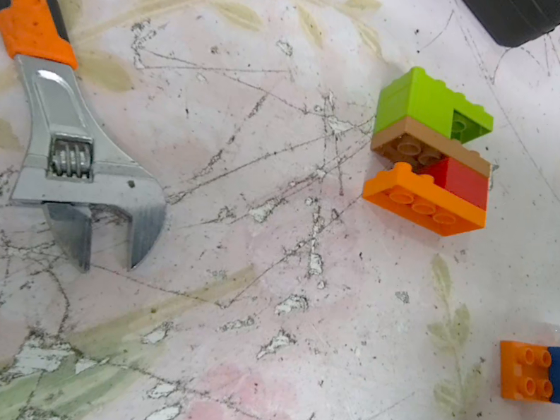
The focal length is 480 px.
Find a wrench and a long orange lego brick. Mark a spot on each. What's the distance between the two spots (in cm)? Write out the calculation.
Wrench: at (80, 174), depth ~ 18.7 cm
Long orange lego brick: at (404, 192), depth ~ 25.0 cm
Offset in the image plane ~ 14.1 cm
Depth offset = 25.0 - 18.7 = 6.3 cm
Straight-line distance = sqrt(offset in the image plane**2 + depth offset**2) = sqrt(14.1**2 + 6.3**2) = 15.4 cm
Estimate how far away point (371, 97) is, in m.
0.284
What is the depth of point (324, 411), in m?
0.229
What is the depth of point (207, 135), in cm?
22.8
